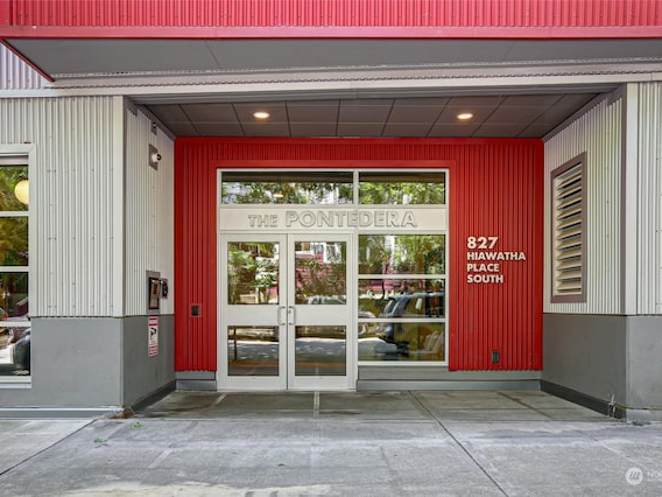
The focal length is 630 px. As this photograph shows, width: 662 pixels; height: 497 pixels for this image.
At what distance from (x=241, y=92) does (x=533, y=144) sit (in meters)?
4.66

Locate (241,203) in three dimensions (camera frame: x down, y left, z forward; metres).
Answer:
(-0.68, 1.35, 9.53)

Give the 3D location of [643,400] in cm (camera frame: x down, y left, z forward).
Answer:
(167, -343, 682)

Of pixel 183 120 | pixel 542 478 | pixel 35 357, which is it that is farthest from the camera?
pixel 183 120

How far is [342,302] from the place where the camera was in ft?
30.9

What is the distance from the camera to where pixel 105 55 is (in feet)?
22.2

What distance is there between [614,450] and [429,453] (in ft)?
5.57

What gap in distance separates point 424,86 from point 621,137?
231cm

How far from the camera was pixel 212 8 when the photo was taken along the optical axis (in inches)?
257

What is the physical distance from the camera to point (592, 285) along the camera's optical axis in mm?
7642

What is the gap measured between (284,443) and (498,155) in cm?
562

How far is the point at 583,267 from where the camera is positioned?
7854mm

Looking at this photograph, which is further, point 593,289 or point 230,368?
point 230,368

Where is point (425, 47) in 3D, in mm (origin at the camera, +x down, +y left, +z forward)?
(-2113, -998, 6562)

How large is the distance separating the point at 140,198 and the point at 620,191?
18.9 feet

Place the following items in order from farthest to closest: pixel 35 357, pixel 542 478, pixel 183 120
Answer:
pixel 183 120 → pixel 35 357 → pixel 542 478

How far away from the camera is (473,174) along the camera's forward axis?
31.0 ft

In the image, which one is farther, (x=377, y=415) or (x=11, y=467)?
(x=377, y=415)

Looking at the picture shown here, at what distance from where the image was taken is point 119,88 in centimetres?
733

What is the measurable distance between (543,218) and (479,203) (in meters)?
0.97

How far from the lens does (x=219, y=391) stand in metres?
9.27

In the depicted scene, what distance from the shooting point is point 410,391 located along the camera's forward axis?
9.17 m

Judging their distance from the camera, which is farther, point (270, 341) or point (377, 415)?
point (270, 341)
